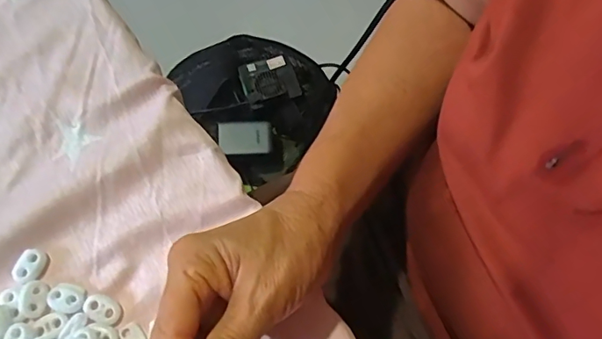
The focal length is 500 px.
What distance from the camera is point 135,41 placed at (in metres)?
0.380

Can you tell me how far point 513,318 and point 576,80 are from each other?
137 millimetres

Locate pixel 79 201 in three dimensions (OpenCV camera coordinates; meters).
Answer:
(-0.146, 0.021, 0.328)

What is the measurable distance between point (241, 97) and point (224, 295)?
1.606 feet

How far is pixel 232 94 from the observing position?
2.336 feet

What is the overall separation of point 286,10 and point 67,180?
129.7 centimetres

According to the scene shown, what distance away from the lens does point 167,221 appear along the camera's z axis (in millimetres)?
328

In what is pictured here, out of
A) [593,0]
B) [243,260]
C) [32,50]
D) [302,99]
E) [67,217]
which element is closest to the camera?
[593,0]

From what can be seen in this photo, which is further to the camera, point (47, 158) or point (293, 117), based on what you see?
point (293, 117)

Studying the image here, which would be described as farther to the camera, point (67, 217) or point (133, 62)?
point (133, 62)

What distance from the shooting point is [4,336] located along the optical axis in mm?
293

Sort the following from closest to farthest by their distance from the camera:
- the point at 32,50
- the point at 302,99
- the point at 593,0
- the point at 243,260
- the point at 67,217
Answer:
1. the point at 593,0
2. the point at 243,260
3. the point at 67,217
4. the point at 32,50
5. the point at 302,99

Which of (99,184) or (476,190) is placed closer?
(476,190)

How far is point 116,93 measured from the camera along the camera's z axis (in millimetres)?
357

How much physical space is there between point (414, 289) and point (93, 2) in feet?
1.093

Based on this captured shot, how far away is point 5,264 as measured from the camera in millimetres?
315

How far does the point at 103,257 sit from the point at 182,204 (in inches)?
2.34

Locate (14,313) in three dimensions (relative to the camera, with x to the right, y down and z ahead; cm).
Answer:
(-17.3, 8.7, 30.4)

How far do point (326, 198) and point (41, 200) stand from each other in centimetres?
18.7

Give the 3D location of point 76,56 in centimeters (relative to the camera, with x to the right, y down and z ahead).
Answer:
(-16.6, -8.4, 36.8)

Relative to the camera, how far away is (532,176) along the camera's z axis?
246mm

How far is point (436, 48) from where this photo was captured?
349mm

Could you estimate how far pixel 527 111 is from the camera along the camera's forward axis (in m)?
0.241
